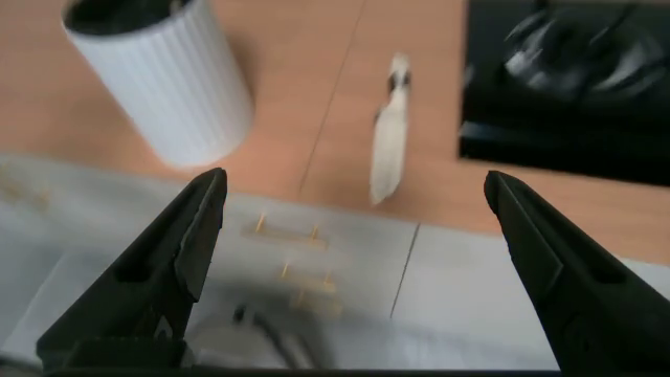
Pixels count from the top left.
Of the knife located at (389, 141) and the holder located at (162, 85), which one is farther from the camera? The knife.
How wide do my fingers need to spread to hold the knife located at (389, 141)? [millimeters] ~42 millimeters.
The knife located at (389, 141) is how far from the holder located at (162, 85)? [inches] ~10.4 inches.
